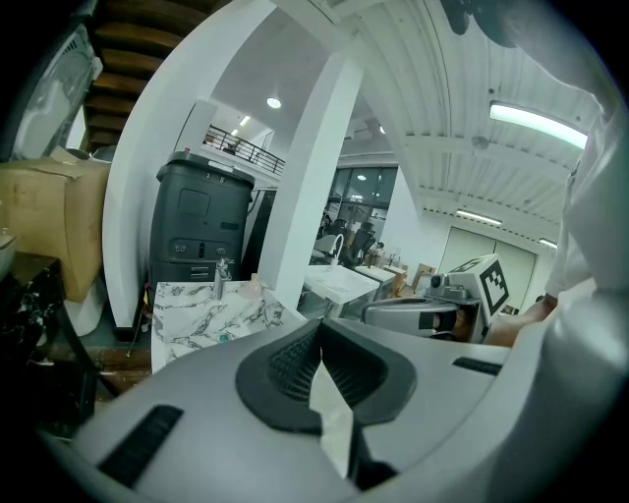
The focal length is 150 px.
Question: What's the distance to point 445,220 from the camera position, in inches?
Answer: About 170.9 in.

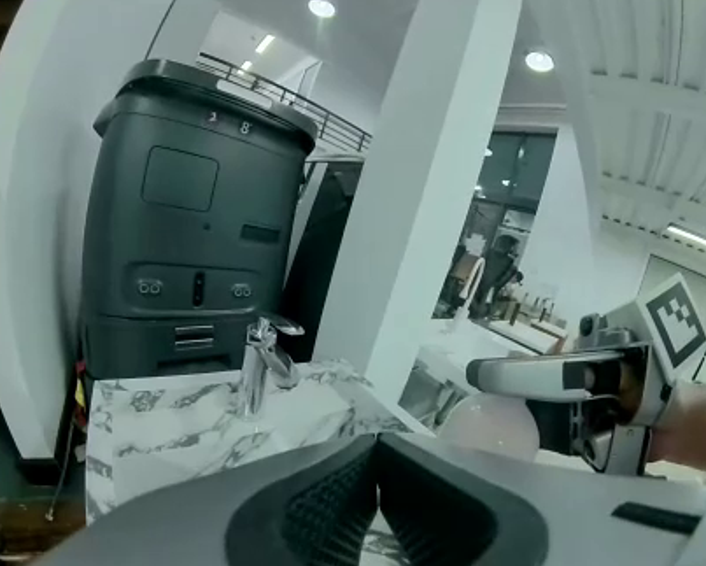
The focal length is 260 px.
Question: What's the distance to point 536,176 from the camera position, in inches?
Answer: About 190.8 in.

